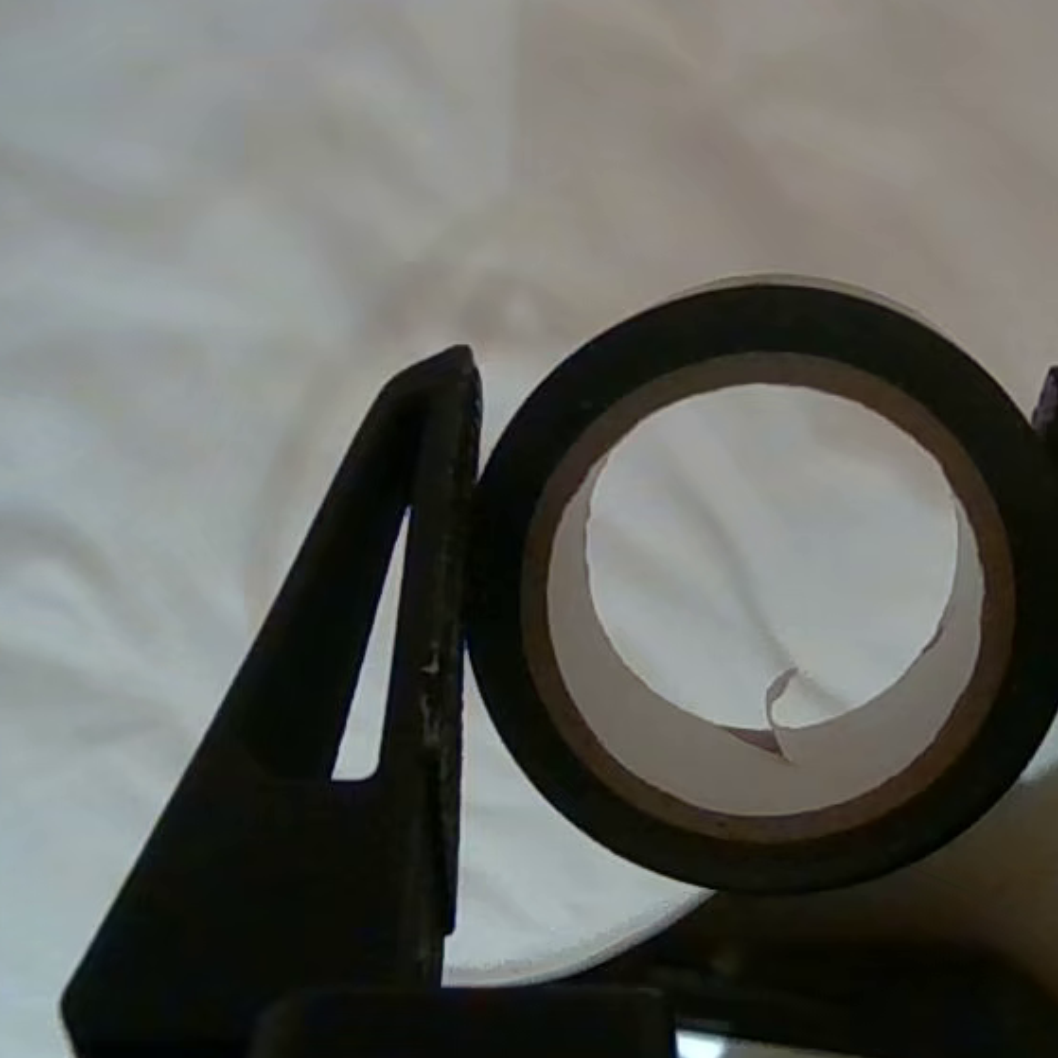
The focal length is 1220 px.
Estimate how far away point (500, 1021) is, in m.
0.061
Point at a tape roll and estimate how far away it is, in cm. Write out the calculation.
Position in the image: (756, 811)
Edges: (771, 282), (771, 890)
Span in the image = 890 - 282 = 608 px
Actual span: about 5.7 cm
Distance from the camera = focal length * actual span / span in the image = 1220 * 5.7 / 608 = 11.4 cm
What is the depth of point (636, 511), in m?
0.219
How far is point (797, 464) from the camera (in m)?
0.211
